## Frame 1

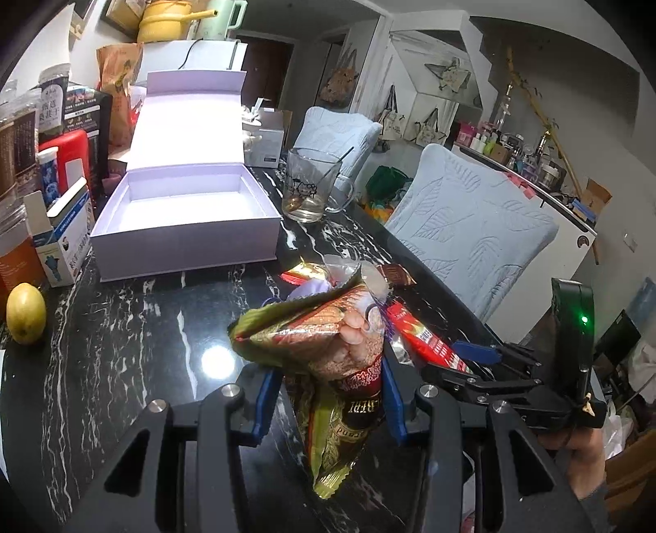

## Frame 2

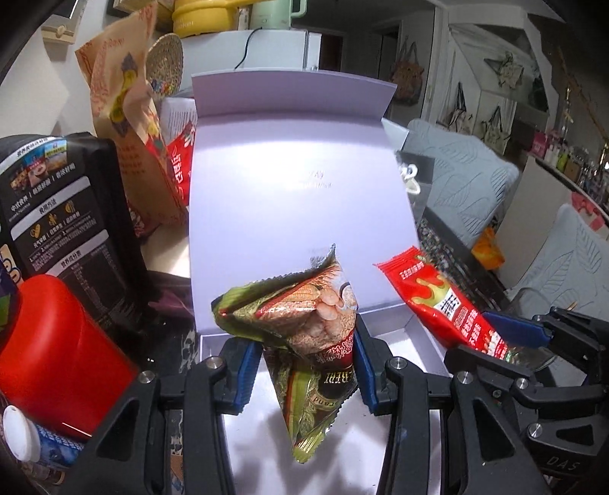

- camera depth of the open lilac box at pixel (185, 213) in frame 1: 13.2 in.
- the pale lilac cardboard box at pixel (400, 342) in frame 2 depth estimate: 9.3 in.
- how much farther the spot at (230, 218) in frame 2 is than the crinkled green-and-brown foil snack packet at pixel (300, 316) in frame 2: 4.0 in.
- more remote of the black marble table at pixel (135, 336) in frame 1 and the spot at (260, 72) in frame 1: The spot at (260, 72) in frame 1.
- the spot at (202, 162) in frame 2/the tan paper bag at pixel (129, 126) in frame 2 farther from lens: The spot at (202, 162) in frame 2.
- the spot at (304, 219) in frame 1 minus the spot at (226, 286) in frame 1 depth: 5.9 in.
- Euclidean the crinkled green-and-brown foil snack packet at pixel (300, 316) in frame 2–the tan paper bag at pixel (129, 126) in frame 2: 6.7 in.
